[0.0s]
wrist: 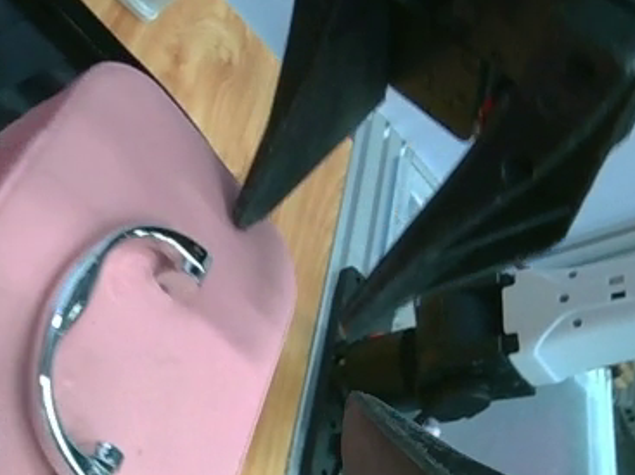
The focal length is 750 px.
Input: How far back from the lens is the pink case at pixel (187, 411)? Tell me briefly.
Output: Approximately 23.2 cm.
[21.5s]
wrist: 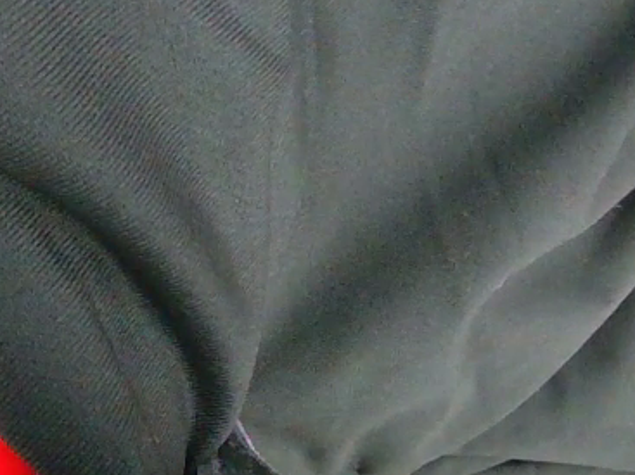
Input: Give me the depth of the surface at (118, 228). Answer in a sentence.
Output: I'd estimate 9.6 cm.
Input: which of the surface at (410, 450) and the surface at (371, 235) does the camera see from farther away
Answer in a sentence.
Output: The surface at (410, 450) is more distant.
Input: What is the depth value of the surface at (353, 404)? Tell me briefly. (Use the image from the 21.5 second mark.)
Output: 18.4 cm or so.
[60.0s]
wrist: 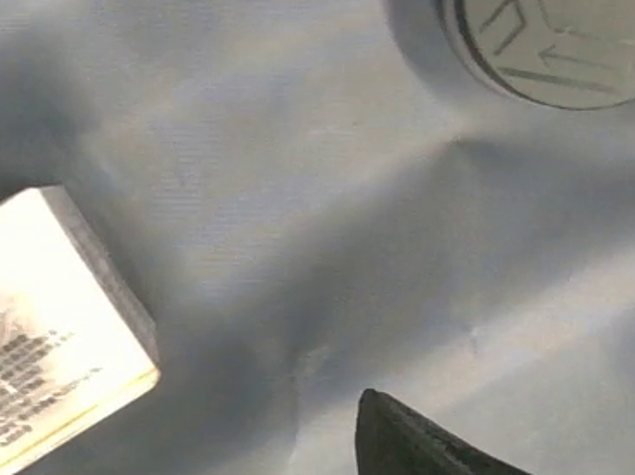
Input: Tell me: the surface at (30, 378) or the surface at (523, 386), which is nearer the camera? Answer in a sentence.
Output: That would be the surface at (30, 378).
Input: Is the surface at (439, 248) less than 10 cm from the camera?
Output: Nope.
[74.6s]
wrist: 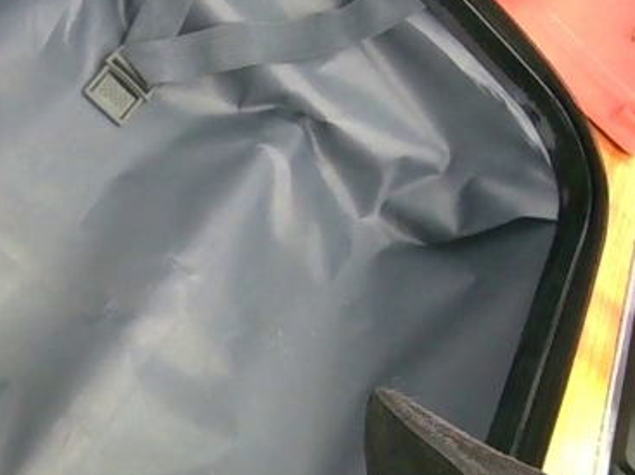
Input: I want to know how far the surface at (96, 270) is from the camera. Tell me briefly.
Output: Roughly 33.2 cm.
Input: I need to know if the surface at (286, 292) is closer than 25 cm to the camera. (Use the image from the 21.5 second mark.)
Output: Yep.
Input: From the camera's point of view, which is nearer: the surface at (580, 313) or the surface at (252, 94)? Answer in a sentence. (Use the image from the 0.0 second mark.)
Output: The closer one is the surface at (580, 313).
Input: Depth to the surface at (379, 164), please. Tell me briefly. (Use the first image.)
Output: 77.0 cm or so.
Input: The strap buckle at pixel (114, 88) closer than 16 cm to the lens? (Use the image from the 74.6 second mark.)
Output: Nope.
